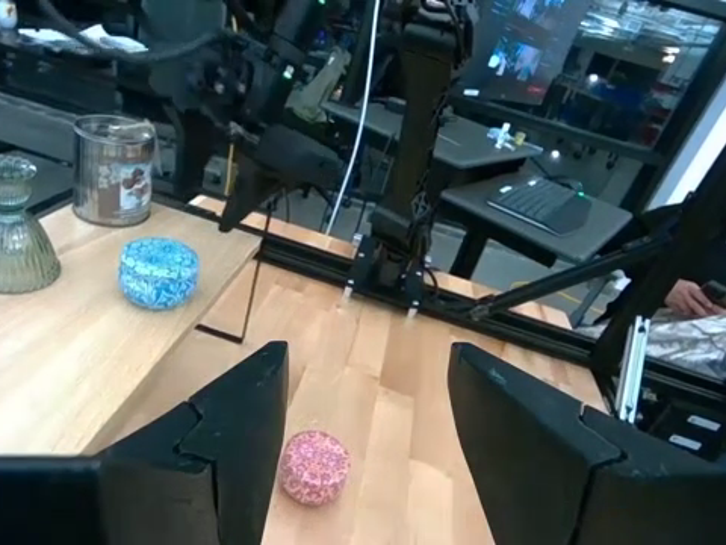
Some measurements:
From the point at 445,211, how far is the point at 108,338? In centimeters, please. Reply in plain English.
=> The distance is about 97 centimetres.
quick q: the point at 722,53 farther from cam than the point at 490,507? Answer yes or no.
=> Yes.
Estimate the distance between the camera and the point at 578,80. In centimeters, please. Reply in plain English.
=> 350 centimetres, roughly.
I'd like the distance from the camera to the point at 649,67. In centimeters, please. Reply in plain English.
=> Roughly 343 centimetres from the viewpoint.
